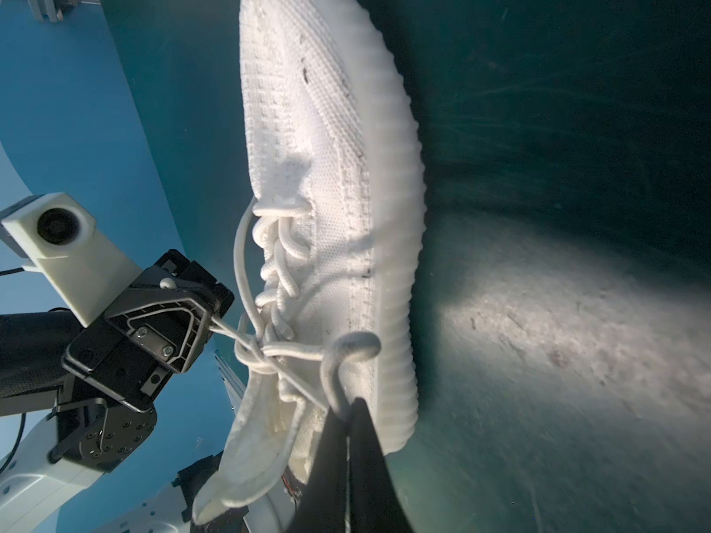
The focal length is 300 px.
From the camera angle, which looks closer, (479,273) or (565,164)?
(565,164)

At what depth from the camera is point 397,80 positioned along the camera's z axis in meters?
0.110

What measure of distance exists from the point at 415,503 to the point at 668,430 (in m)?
0.177

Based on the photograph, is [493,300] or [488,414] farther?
[488,414]

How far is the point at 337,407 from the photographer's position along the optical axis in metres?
0.088

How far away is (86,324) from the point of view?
20.1 centimetres

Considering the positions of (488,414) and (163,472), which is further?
(163,472)

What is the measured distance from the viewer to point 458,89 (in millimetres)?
102

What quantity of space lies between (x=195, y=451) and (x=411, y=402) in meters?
0.798

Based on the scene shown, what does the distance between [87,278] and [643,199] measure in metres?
0.284

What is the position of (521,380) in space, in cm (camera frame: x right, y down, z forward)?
(6.7, 4.2, 12.7)

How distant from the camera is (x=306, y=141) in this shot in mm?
125

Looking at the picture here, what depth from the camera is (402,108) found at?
0.110 m

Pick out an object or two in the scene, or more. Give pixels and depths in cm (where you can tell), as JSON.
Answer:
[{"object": "small knot", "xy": [257, 355], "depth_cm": 14.5}, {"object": "cream laces", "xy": [282, 258]}]

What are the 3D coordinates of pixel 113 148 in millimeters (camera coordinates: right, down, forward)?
(-454, -209, 532)

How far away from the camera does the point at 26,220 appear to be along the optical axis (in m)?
0.161

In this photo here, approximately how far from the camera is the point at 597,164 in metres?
0.084

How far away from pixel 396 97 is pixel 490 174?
1.72 inches
